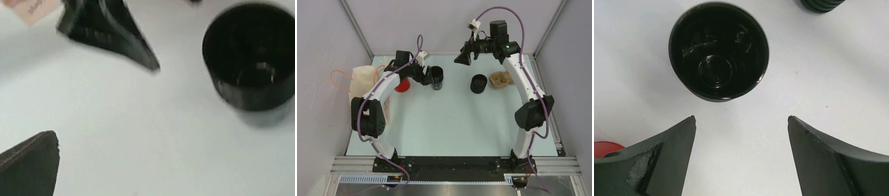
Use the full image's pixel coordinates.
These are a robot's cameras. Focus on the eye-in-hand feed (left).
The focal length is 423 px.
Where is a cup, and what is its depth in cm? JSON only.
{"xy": [254, 57], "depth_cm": 44.6}
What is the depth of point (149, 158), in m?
0.501
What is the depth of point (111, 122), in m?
0.531
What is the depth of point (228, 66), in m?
0.426
